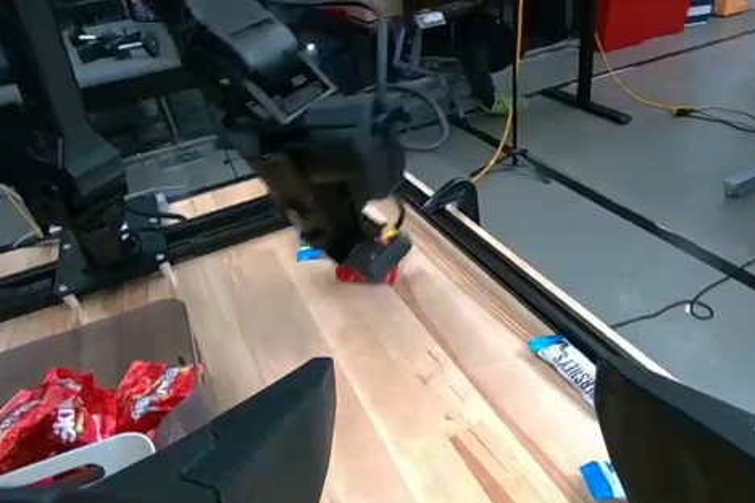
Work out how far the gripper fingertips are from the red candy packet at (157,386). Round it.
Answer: I'd put it at 36 centimeters.
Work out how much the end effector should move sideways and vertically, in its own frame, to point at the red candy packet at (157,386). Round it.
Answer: Shift 21 centimeters left and 15 centimeters down.
